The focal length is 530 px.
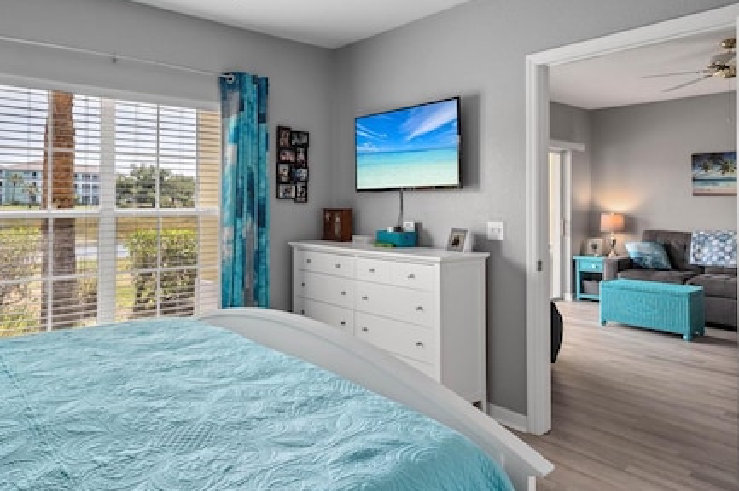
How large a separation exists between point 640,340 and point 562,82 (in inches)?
107

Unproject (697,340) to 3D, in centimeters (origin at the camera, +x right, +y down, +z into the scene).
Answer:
(304, 86, 528)

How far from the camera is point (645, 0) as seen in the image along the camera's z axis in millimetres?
2607

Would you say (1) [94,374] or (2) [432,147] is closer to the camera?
(1) [94,374]

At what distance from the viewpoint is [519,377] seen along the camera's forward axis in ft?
10.5

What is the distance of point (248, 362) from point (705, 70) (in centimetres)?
551

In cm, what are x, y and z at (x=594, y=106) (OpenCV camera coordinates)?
(301, -190, 727)

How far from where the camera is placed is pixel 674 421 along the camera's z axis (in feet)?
10.9

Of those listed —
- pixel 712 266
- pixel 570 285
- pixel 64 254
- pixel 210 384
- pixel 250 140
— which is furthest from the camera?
pixel 570 285

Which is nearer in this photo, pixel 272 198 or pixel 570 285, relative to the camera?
pixel 272 198

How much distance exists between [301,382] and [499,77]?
8.02 feet

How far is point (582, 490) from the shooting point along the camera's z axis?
254cm

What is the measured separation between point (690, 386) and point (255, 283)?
314cm

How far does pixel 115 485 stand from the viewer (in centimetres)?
93

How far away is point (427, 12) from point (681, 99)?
4716 mm

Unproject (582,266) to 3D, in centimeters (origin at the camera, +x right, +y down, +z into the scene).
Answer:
(273, 25, 712)

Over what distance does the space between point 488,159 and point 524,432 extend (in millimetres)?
1608

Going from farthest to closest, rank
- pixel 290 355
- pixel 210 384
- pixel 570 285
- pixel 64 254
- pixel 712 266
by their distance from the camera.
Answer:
pixel 570 285 → pixel 712 266 → pixel 64 254 → pixel 290 355 → pixel 210 384

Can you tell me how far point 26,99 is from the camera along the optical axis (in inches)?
112

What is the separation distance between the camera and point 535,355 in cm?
313

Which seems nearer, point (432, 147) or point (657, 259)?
point (432, 147)

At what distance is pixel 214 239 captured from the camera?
3715 millimetres

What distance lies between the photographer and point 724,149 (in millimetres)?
6500
